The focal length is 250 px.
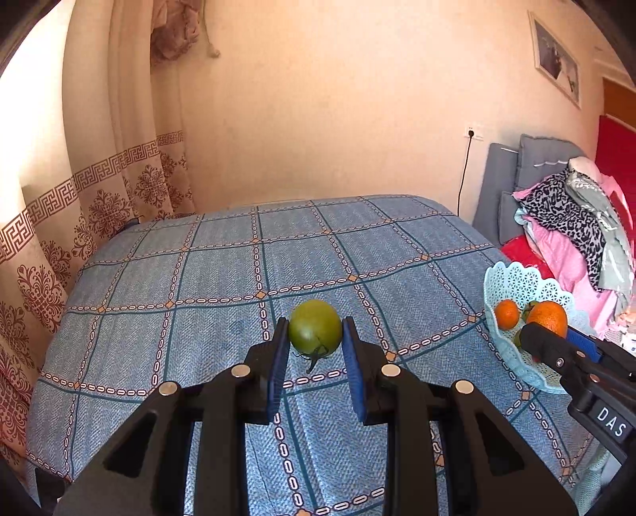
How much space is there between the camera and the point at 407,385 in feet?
0.223

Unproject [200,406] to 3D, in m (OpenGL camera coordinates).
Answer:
(-0.037, -0.047, -0.063)

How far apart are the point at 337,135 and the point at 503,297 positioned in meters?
1.003

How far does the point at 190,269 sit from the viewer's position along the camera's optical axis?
33.9cm

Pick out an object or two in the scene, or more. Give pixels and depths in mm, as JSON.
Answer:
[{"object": "blue checked bedspread", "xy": [199, 286], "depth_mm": 313}, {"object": "basket", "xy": [513, 278], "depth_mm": 269}, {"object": "green tomato", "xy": [315, 326], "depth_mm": 109}]

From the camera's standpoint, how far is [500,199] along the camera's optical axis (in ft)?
3.787

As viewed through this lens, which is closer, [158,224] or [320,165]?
[158,224]

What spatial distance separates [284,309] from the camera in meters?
0.294

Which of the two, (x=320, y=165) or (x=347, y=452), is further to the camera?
(x=320, y=165)

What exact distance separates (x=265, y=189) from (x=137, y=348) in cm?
100.0

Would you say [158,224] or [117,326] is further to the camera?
[158,224]

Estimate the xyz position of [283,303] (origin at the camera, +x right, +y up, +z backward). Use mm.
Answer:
(-40, -52, -300)

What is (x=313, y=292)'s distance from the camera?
1.044 ft

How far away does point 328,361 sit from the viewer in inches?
9.38

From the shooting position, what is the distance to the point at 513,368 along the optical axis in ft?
0.585

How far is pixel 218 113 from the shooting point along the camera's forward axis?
864mm

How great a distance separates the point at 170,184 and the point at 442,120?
1.407 metres

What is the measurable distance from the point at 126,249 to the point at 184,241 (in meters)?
0.140
